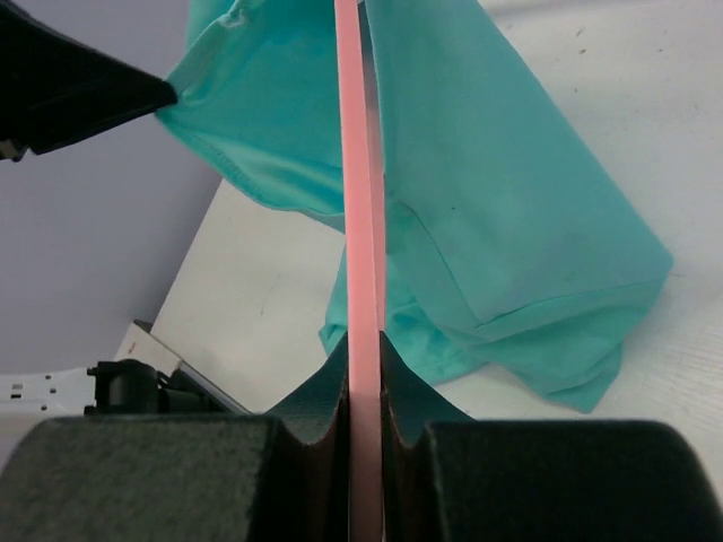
distance the surface at <532, 355> to the surface at <417, 387>:
25.1 centimetres
distance camera to the surface at <125, 139>:
71.5 centimetres
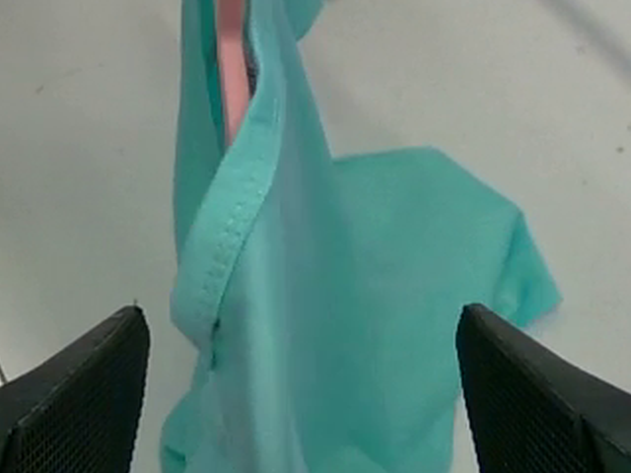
distance the surface at <101, 18> to the surface at <249, 221>:
57.1 centimetres
distance camera to the surface at <71, 454>:
10.4 centimetres
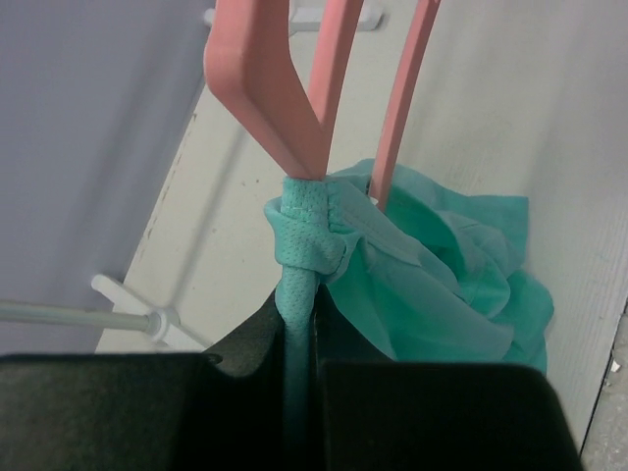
distance the surface at <188, 30> to the surface at <264, 189>:
36.9 centimetres
distance camera to the surface at <122, 88>:
64.4 centimetres
